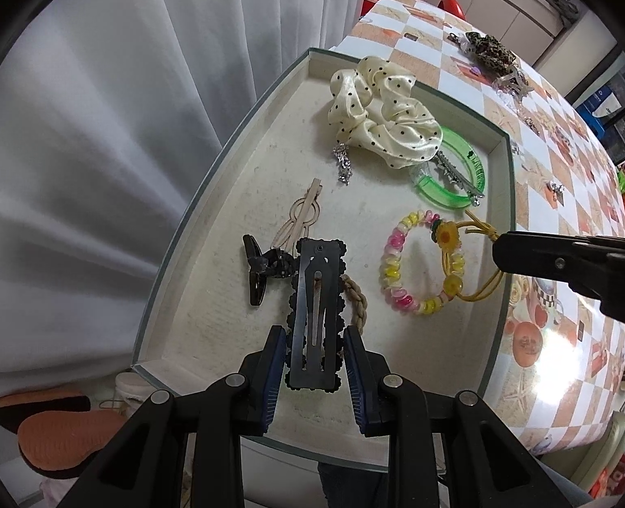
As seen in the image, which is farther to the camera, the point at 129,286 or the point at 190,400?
the point at 129,286

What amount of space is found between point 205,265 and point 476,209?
0.719ft

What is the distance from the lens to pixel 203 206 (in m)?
0.147

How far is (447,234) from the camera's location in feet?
0.458

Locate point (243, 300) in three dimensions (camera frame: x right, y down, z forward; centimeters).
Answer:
(-4.5, 2.9, 15.6)

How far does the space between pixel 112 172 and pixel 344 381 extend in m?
0.359

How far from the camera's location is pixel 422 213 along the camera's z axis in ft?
0.571

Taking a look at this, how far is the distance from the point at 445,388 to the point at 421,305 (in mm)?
68

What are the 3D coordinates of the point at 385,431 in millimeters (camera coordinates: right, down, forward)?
(23, 56, 63)

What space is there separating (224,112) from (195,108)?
11.0 centimetres

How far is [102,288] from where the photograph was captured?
1.219ft

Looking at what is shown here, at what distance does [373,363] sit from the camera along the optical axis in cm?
8.9

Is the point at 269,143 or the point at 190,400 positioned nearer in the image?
the point at 190,400

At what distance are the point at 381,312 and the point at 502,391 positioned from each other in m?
0.145

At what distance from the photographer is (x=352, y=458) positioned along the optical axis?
0.109 m

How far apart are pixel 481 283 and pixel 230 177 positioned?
0.673ft

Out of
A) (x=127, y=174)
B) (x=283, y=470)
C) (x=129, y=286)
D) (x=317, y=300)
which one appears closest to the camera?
(x=317, y=300)

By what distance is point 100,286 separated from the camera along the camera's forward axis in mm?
362

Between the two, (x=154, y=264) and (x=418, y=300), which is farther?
(x=154, y=264)

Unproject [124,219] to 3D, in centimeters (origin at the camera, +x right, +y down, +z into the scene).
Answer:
(-31.1, -6.3, 32.9)

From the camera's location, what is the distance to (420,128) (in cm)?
15.6

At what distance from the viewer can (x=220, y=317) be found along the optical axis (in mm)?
153

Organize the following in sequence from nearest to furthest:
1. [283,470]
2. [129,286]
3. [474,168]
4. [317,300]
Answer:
[317,300]
[474,168]
[129,286]
[283,470]
